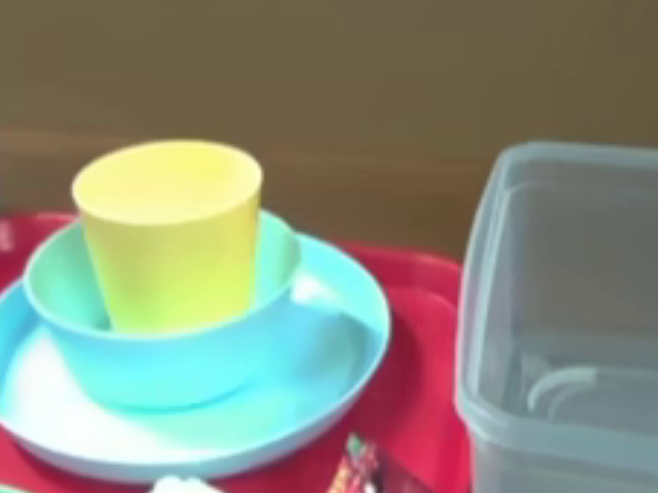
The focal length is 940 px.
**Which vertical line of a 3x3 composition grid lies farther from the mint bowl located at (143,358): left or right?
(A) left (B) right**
B

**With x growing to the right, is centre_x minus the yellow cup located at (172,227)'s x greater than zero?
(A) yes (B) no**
A

